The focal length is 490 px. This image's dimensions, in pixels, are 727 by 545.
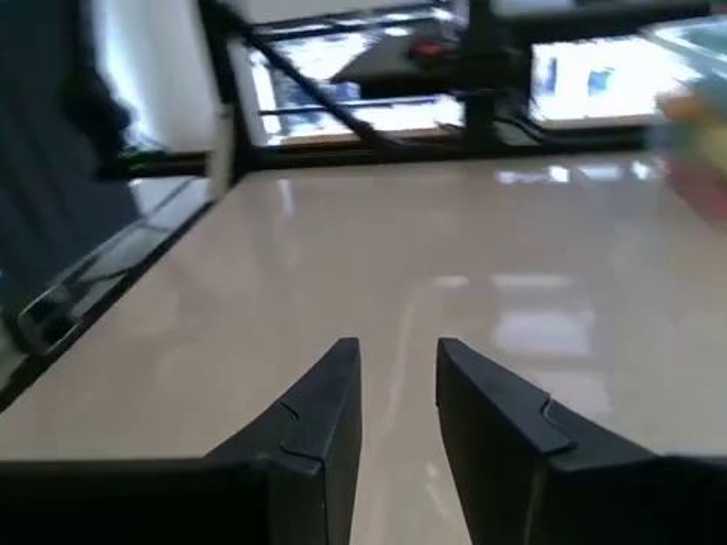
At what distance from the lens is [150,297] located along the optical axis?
18.68 inches

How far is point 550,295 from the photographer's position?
0.405 metres

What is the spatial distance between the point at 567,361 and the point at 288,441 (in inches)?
12.50

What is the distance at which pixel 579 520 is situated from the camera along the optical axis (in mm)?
51

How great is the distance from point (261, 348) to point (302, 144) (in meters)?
0.448

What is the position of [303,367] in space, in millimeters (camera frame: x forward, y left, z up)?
(364, 44, -70)

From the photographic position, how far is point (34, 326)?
0.391m

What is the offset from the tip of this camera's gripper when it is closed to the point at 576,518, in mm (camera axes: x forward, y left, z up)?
(-57, -13, -7)

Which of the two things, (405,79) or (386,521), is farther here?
(405,79)

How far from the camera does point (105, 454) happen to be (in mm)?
313

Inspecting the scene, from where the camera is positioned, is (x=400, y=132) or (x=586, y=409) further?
(x=400, y=132)

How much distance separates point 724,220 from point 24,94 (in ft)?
3.318

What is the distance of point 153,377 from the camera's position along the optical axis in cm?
37.2

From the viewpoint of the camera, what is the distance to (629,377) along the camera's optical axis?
0.322 meters

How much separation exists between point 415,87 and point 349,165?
0.394 m

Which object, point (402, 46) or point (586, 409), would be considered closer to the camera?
point (586, 409)

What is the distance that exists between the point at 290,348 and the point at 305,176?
1.283ft

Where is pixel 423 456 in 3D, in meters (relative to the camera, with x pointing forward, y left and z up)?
(0.288, -0.035, -0.107)

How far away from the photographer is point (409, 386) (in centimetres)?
33.7

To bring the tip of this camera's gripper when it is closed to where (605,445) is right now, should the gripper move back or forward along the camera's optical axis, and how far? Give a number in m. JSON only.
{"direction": "back", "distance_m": 0.047}

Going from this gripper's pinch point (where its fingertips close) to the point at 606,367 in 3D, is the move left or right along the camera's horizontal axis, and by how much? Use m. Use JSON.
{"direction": "right", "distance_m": 0.153}

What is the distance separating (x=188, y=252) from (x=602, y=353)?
421 millimetres

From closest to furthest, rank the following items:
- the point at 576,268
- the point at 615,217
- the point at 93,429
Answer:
1. the point at 93,429
2. the point at 576,268
3. the point at 615,217

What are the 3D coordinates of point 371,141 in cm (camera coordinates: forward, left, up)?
(71.8, -1.2, 18.9)

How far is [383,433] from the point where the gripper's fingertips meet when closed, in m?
0.211

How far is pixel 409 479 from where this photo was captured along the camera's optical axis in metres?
0.276

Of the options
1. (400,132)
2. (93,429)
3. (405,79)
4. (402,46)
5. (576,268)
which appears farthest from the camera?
(402,46)
